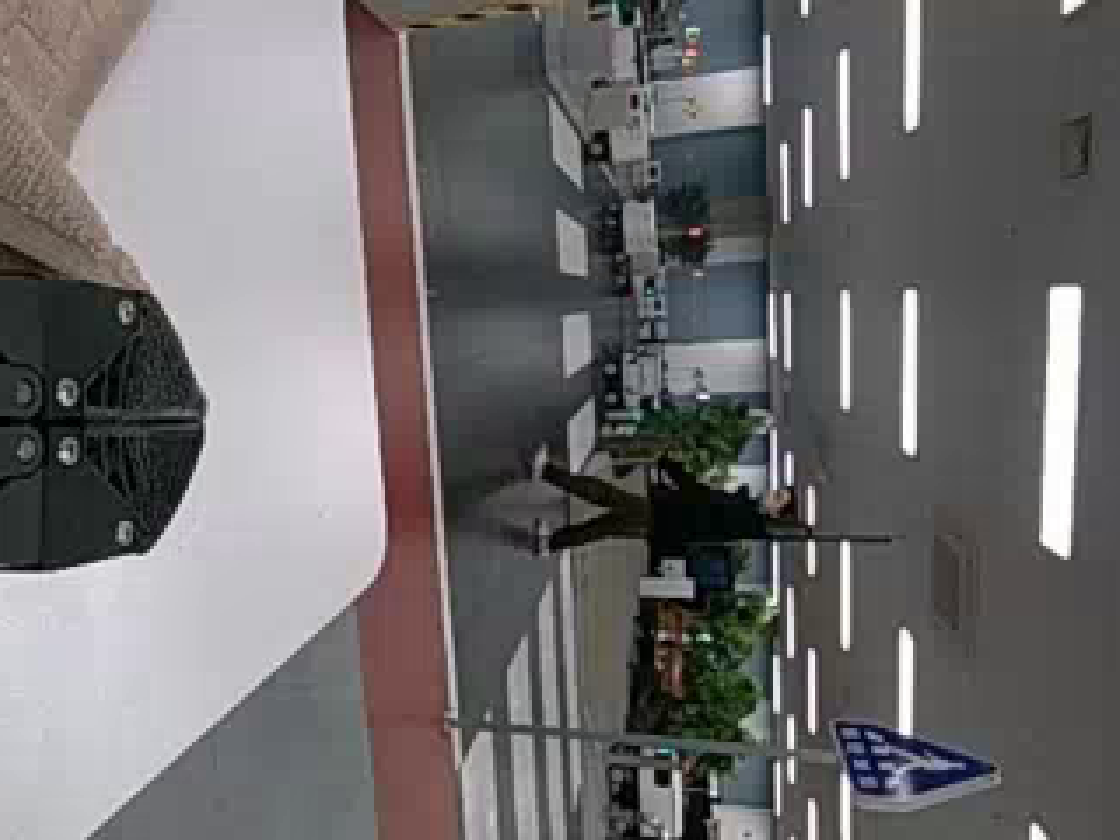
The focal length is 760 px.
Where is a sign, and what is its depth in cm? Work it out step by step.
Pixel: (911, 775)
Opposite edges: (845, 766), (995, 766)
Size in pixels = 995 - 845 = 150 px
Real size ~ 50.4 cm
Distance from the camera = focal length * real size / size in pixels = 760 * 50.4 / 150 = 255.4 cm
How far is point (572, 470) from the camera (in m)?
6.851
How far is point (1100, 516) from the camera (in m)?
3.156
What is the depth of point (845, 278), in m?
7.880
